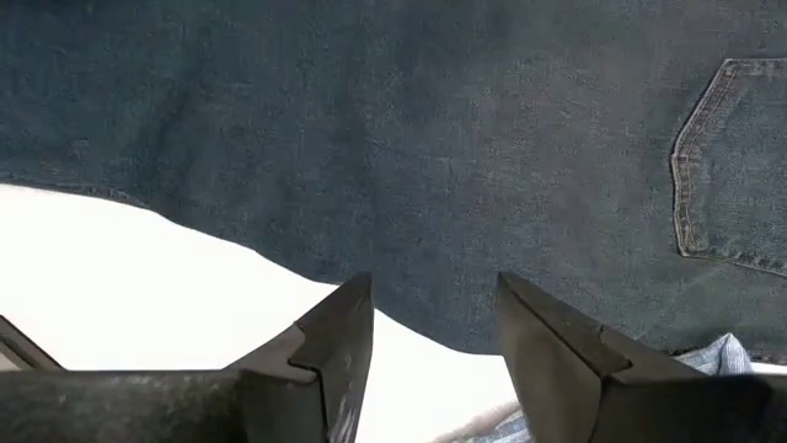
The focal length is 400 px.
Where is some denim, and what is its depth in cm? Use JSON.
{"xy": [422, 142], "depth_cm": 27.3}
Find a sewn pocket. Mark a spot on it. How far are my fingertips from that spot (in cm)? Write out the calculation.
Where the fingertips would meet: at (435, 291), depth ~ 10.9 cm
Sewn pocket: at (731, 145), depth ~ 25.7 cm
Forward = object depth - fingertip depth = 25.7 - 10.9 = 14.8 cm
Right of the fingertips ~ 20.8 cm
Down from the fingertips ~ -7.0 cm
Straight-line distance = sqrt(forward**2 + right**2 + down**2) = sqrt(14.8**2 + 20.8**2 + (-7.0)**2) = 26.5 cm
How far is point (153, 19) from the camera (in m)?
0.266
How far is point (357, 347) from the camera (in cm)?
8.0
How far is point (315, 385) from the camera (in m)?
0.055
